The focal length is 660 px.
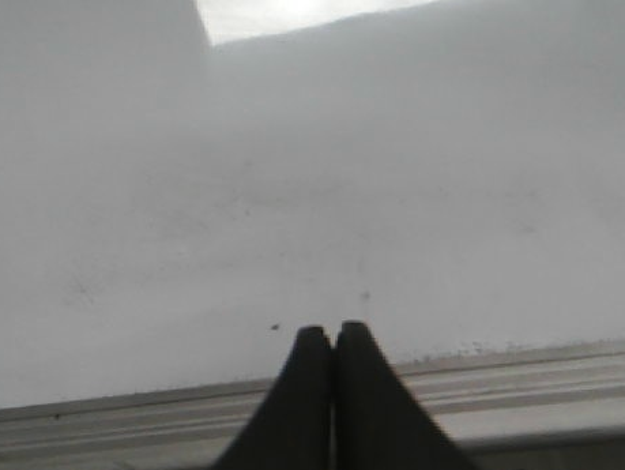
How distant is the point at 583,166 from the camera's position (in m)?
0.179

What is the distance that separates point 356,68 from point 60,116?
85mm

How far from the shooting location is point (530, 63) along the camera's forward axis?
0.613ft

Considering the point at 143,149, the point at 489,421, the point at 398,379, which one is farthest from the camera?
the point at 143,149

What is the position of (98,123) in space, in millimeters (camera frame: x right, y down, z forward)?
(-60, -32, 189)

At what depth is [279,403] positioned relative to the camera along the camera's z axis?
0.290 feet

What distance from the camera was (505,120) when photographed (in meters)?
0.185

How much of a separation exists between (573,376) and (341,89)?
9.5cm

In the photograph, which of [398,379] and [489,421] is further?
[489,421]

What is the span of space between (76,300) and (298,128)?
7.5 centimetres

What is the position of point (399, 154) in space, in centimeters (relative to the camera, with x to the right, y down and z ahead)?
(2.4, -2.2, 18.2)

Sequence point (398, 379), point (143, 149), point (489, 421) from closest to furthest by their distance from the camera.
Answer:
1. point (398, 379)
2. point (489, 421)
3. point (143, 149)

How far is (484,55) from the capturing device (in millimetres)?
186

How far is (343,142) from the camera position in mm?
182

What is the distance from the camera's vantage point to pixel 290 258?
179 mm

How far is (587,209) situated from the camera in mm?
176

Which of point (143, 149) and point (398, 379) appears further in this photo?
point (143, 149)

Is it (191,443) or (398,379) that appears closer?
(398,379)

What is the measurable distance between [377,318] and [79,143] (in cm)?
9.6

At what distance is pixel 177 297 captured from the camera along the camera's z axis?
0.589ft

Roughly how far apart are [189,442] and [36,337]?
0.163 ft

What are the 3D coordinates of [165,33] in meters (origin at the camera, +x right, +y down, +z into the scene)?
(-0.042, -0.057, 0.188)

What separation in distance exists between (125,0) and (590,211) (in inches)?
5.54
